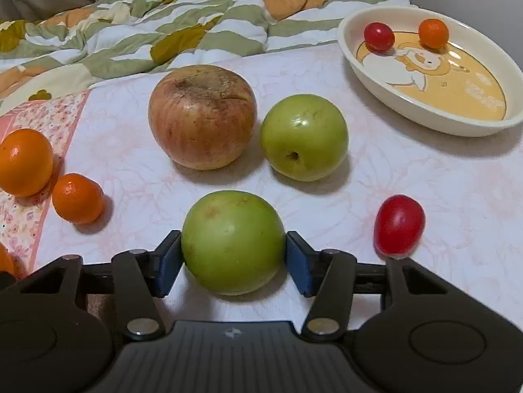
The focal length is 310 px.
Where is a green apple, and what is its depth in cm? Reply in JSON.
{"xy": [304, 129], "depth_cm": 16.7}
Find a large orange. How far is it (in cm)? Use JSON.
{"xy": [23, 165], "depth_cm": 20.0}
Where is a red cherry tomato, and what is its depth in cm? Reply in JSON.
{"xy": [399, 219], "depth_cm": 14.3}
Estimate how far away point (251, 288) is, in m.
0.122
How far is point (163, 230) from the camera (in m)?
0.188
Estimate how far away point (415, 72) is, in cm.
24.3
